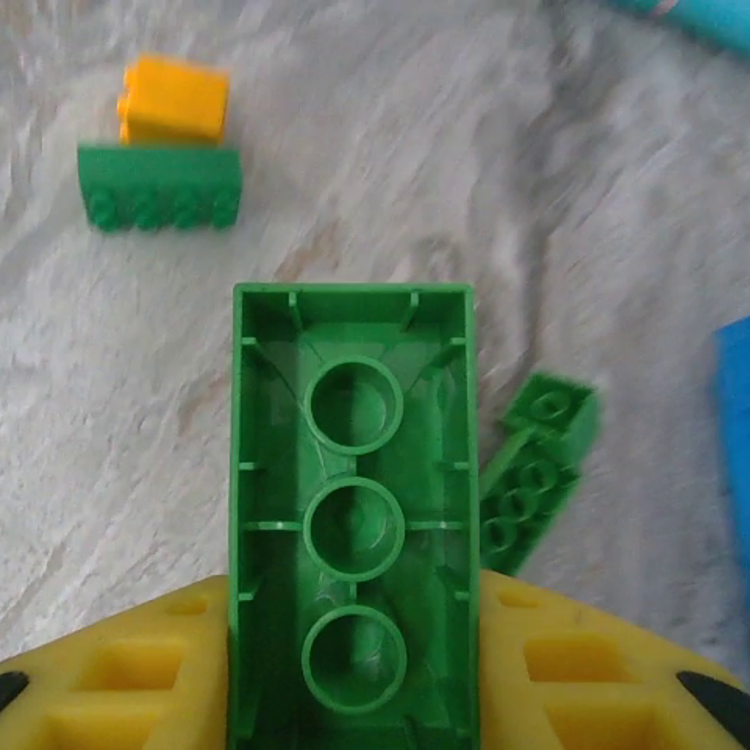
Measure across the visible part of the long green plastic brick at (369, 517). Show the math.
Actual size ≈ 3.0 cm
Edges: (230, 517), (477, 517)
Apparent size = 477 - 230 = 247 px
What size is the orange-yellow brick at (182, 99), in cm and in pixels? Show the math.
Actual size ≈ 4.3 cm
Edges: (121, 99), (227, 99)
Apparent size = 227 - 121 = 106 px
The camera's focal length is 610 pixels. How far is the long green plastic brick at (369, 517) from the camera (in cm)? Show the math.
Distance from the camera = focal length * actual size / apparent size = 610 * 3.0 / 247 = 7.4 cm
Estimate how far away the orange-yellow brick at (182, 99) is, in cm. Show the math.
Distance from the camera = focal length * actual size / apparent size = 610 * 4.3 / 106 = 24.7 cm
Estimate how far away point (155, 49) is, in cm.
29.6
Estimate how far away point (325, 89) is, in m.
0.32
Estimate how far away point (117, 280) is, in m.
0.26
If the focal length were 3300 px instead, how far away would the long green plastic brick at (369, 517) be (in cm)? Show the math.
Distance from the camera = focal length * actual size / apparent size = 3300 * 3.0 / 247 = 40.1 cm
